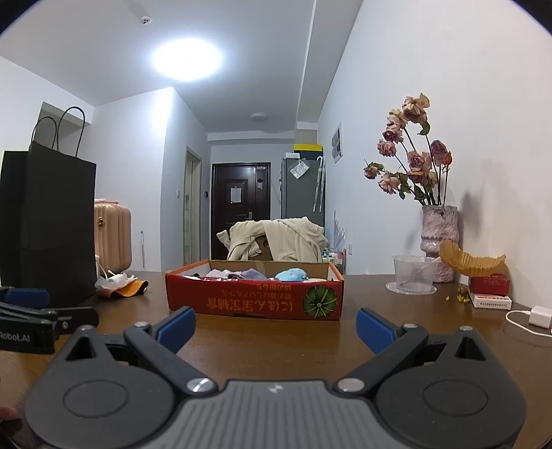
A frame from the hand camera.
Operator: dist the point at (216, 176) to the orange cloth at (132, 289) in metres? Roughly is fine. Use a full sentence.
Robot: The distance of the point at (216, 176) from the orange cloth at (132, 289) is about 4.7 m.
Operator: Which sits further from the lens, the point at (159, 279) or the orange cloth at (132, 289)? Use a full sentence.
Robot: Checking the orange cloth at (132, 289) against the point at (159, 279), the farther from the camera turns out to be the point at (159, 279).
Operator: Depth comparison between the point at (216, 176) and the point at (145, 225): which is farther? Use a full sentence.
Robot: Seen from the camera, of the point at (216, 176) and the point at (145, 225) the further one is the point at (216, 176).
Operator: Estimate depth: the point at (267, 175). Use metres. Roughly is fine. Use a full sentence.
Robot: Seen from the camera, the point at (267, 175) lies at a depth of 4.9 m.
